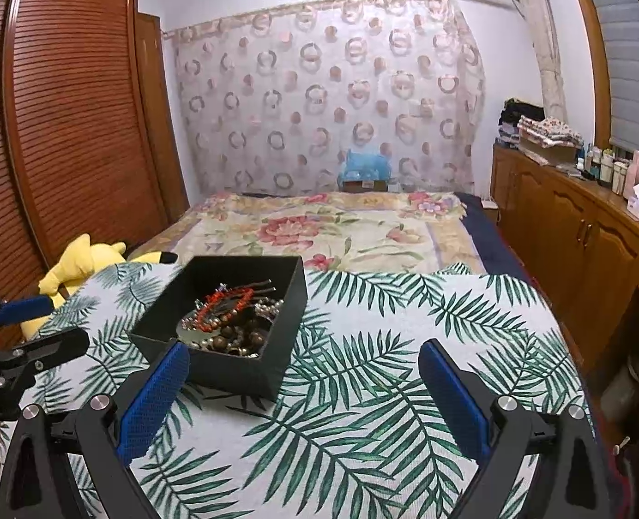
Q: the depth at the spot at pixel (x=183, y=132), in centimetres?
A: 201.3 centimetres.
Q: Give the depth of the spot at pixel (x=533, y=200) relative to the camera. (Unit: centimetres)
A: 126.4 centimetres.
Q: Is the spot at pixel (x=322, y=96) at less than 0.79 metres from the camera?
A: No.
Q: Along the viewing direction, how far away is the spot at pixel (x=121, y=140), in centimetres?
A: 95.6 centimetres.
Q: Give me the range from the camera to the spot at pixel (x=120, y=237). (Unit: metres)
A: 1.020 metres.
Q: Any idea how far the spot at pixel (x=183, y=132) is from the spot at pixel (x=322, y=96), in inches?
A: 46.4 inches.
